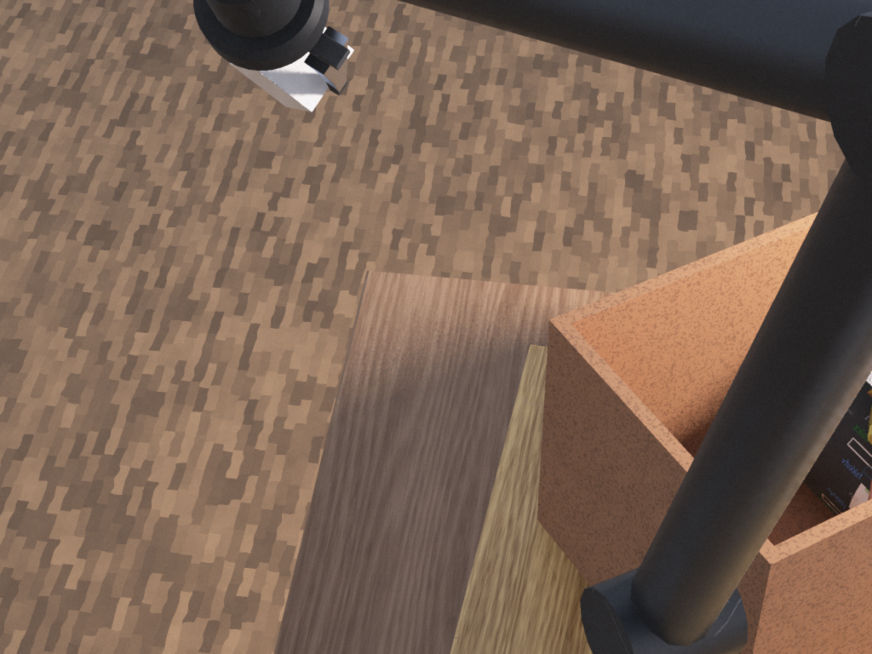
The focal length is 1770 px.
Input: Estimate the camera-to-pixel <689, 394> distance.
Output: It's 1083 mm away.
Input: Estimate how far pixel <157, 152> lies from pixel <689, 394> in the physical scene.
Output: Roughly 1498 mm.
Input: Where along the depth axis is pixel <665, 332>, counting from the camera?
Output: Estimated at 1030 mm.
